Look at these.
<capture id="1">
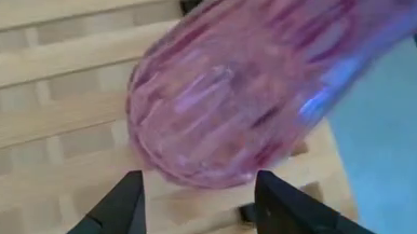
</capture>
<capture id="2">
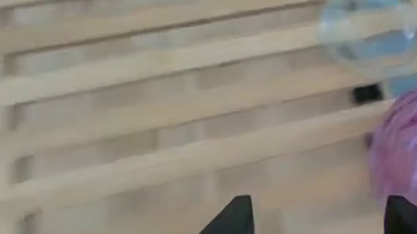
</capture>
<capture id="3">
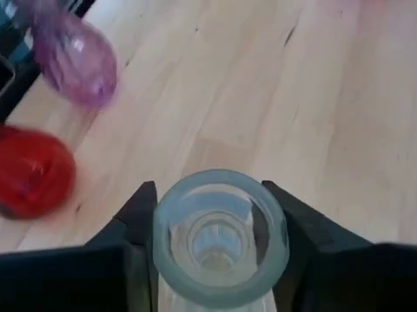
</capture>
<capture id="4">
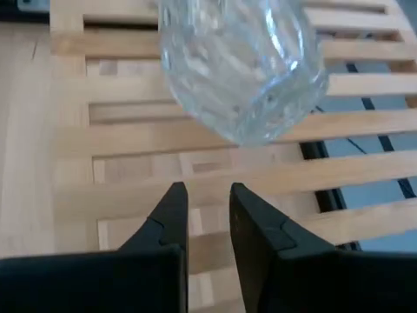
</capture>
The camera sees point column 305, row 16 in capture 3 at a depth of 10.9 inches.
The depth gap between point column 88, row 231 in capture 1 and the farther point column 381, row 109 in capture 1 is 55.1 inches.
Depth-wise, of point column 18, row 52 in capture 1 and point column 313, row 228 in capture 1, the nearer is point column 313, row 228 in capture 1.
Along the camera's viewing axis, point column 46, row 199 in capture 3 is 7.2 inches out.
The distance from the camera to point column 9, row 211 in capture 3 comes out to 6.9 inches.
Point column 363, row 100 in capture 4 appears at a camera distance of 7.6 inches.
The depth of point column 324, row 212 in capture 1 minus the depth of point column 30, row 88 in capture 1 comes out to -2.9 inches.
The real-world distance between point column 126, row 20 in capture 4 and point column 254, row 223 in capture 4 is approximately 5.3 inches.
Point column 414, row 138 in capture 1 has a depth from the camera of 58.3 inches.
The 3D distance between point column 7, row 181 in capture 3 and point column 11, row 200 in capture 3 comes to 0.6 inches.
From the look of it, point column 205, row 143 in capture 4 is 5.4 inches from the camera.
